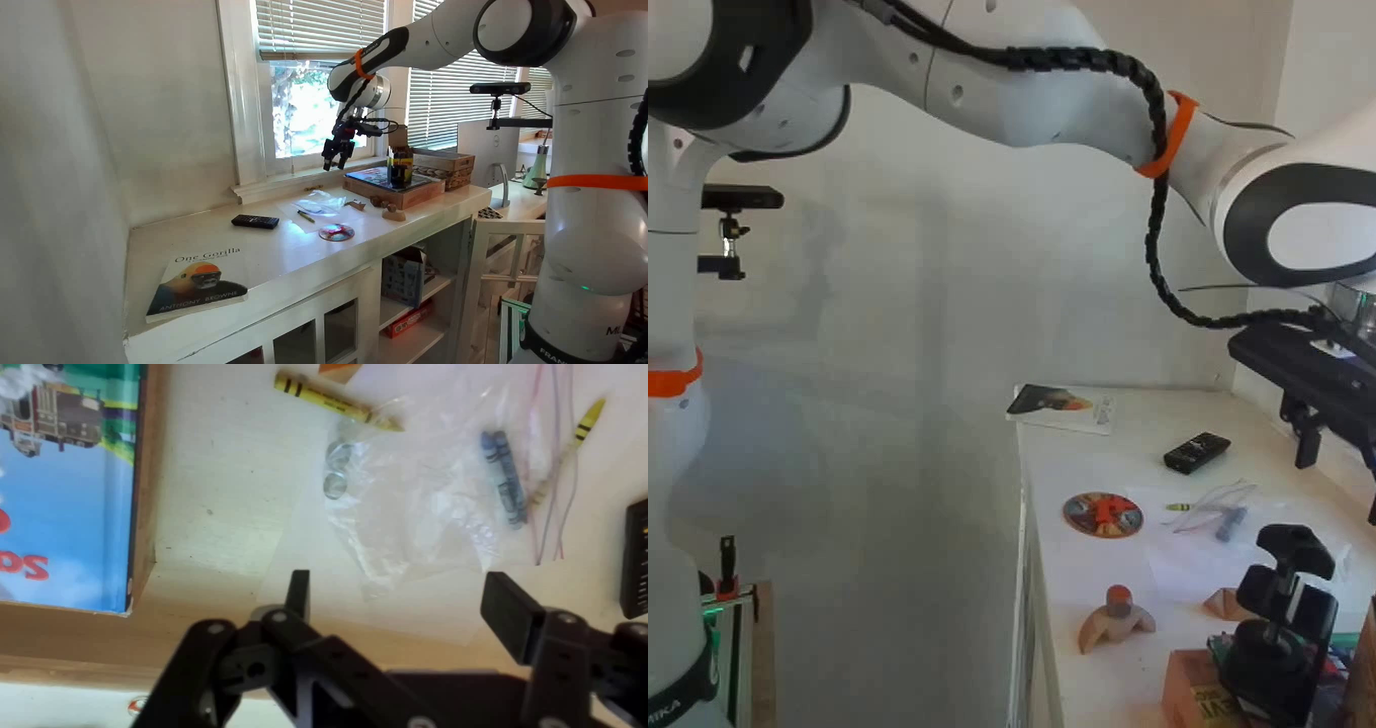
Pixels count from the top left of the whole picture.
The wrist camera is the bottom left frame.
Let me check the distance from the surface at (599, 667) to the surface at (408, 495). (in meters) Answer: about 0.174m
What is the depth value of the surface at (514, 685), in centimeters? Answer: about 9.1cm
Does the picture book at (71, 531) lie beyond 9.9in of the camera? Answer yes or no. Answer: no
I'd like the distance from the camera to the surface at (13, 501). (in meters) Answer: about 0.165m
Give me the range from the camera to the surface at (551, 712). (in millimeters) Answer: about 72mm
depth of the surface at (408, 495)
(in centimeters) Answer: about 26.7cm
